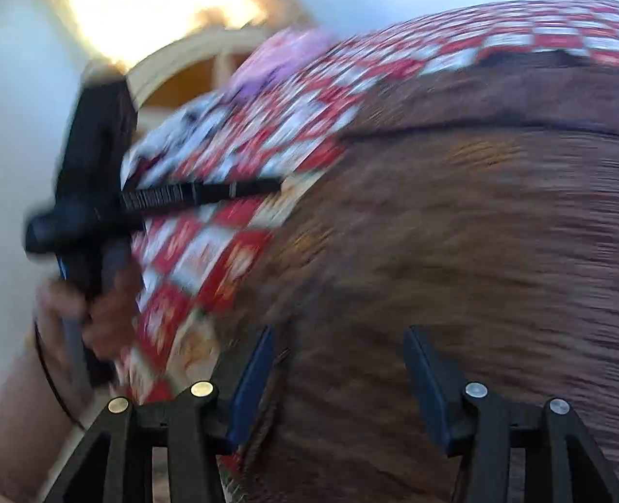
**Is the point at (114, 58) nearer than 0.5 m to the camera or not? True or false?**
False.

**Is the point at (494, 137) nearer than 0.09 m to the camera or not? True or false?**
False.

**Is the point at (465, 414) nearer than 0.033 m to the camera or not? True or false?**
False.

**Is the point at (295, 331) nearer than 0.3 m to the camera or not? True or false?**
True.

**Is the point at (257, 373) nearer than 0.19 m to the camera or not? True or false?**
True.

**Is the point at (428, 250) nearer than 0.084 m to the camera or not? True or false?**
False.

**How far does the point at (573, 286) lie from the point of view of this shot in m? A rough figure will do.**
0.10 m.

